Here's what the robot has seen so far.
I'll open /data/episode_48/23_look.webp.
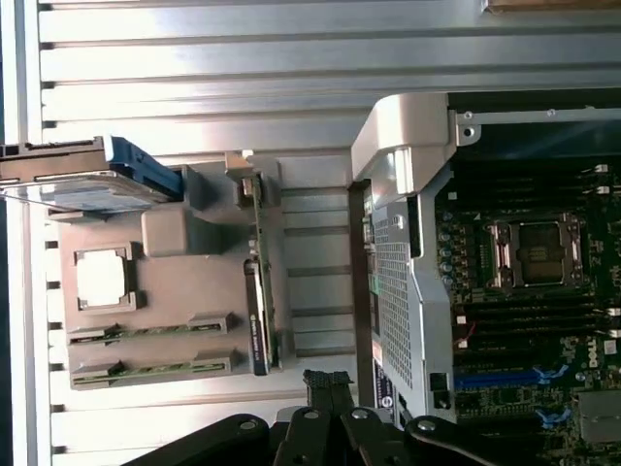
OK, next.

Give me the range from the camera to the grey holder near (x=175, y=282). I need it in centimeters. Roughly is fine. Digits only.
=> 37
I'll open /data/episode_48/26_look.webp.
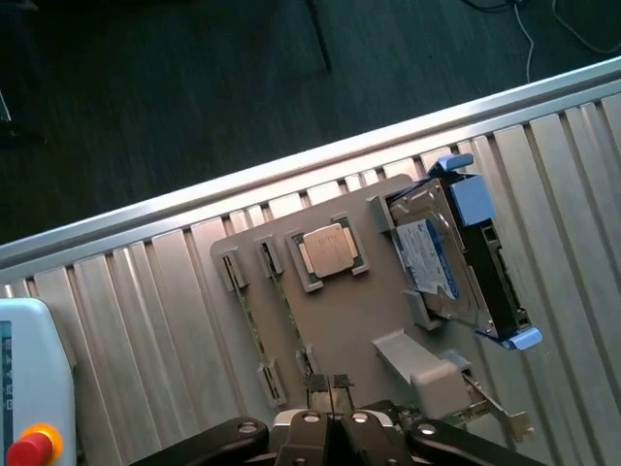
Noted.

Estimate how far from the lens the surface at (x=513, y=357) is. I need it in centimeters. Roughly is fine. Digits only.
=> 38
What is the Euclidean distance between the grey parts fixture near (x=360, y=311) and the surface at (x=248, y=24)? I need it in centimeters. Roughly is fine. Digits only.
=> 121
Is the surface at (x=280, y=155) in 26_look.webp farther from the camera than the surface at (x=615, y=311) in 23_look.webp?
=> yes
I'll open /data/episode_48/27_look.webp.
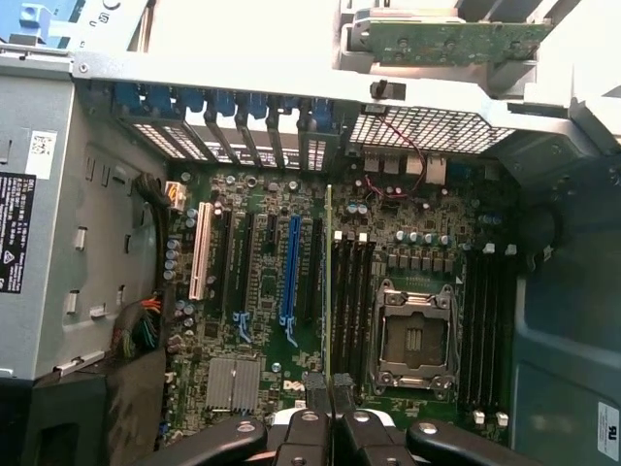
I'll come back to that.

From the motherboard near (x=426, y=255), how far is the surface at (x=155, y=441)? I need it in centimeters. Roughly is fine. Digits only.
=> 29
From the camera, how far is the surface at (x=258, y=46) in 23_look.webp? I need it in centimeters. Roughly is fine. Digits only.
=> 39
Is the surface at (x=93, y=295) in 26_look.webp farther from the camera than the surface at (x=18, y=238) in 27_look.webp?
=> yes
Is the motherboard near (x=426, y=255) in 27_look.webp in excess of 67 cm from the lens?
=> no
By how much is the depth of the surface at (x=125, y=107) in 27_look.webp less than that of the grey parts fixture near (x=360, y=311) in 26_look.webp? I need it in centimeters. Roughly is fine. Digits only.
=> 12
